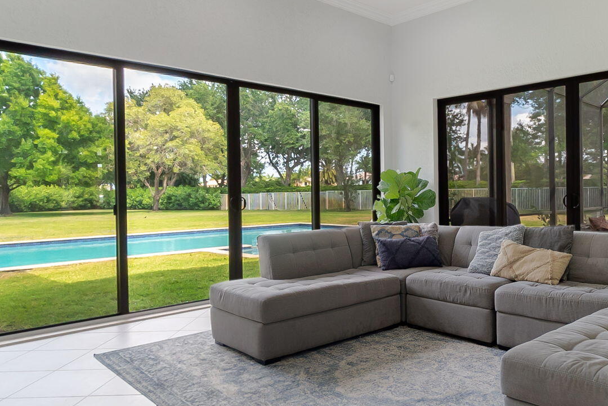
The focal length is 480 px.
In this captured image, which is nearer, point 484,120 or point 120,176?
point 120,176

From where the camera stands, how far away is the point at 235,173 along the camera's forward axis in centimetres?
518

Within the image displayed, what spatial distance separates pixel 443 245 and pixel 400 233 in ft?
1.42

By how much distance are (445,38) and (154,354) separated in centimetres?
463

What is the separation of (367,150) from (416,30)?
1.69 metres

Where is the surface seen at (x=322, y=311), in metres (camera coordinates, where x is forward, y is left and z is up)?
(3.41, -0.16, -0.76)

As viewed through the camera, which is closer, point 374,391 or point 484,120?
point 374,391

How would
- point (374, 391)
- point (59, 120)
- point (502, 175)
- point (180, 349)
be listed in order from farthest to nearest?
point (502, 175) > point (59, 120) > point (180, 349) > point (374, 391)

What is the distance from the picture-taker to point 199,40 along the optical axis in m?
4.84

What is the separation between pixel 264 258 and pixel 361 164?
2.71 metres

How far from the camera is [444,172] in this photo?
19.2 feet

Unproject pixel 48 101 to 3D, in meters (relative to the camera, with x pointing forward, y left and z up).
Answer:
(4.38, 2.01, 0.84)

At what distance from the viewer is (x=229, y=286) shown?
367 centimetres

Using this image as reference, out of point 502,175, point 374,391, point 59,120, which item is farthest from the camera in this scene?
point 502,175

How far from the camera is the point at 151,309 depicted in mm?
4792

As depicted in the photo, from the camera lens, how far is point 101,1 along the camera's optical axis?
172 inches

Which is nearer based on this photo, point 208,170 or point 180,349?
point 180,349

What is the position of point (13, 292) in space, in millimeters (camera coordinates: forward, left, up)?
(4436, 2277, -725)

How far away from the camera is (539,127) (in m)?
4.86

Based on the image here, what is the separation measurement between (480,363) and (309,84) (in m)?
3.76

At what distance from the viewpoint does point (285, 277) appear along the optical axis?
3987 millimetres

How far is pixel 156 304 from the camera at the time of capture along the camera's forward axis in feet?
16.0

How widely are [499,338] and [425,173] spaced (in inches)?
120
